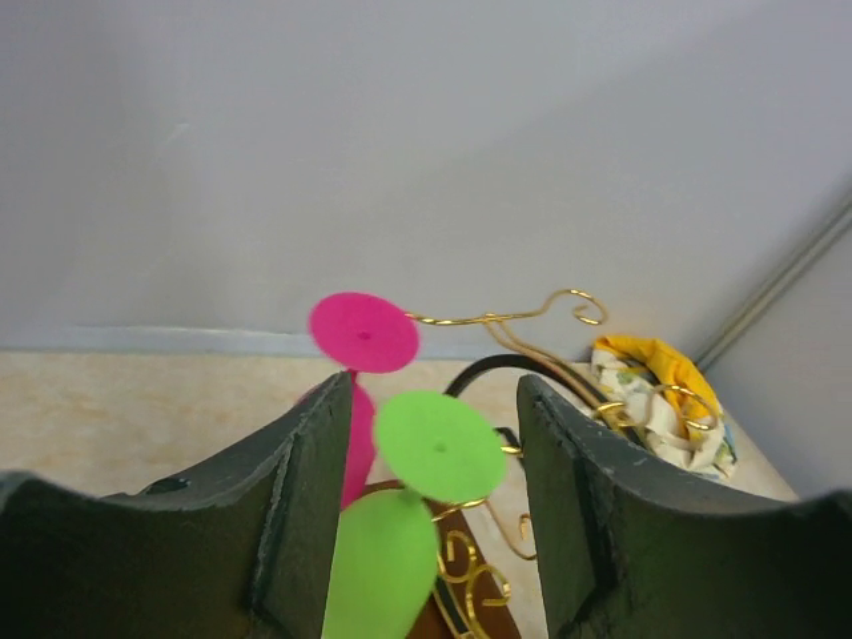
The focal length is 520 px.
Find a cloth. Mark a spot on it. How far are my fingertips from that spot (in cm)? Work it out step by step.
Where the fingertips would meet: pixel (436, 387), depth ≈ 14.9 cm
Cloth: pixel (699, 451), depth ≈ 70.9 cm
Forward = object depth - fingertip depth = 70.9 - 14.9 = 56.0 cm
Right of the fingertips ≈ 36.6 cm
Down from the fingertips ≈ 16.2 cm
Straight-line distance = sqrt(forward^2 + right^2 + down^2) = sqrt(56.0^2 + 36.6^2 + 16.2^2) = 68.8 cm
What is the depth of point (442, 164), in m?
0.563
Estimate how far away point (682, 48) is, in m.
0.551
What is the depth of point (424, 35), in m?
0.461
